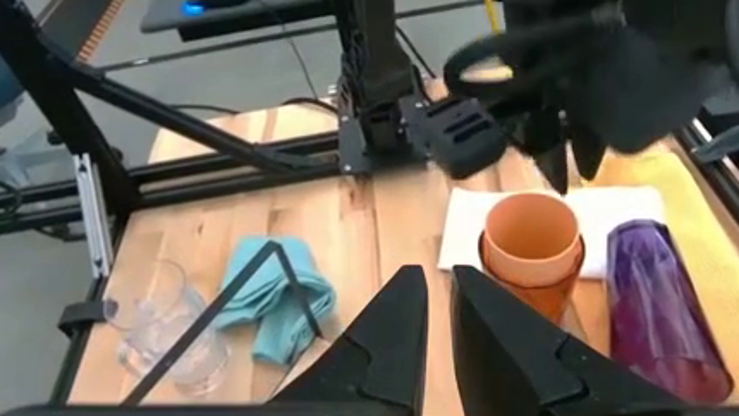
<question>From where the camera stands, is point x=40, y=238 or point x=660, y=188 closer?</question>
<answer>point x=660, y=188</answer>
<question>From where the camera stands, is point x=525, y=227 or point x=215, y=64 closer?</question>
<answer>point x=525, y=227</answer>
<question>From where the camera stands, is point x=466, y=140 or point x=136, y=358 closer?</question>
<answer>point x=466, y=140</answer>
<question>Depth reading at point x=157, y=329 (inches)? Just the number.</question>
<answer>20.0</answer>
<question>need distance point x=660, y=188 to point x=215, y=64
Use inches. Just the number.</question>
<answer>97.3</answer>
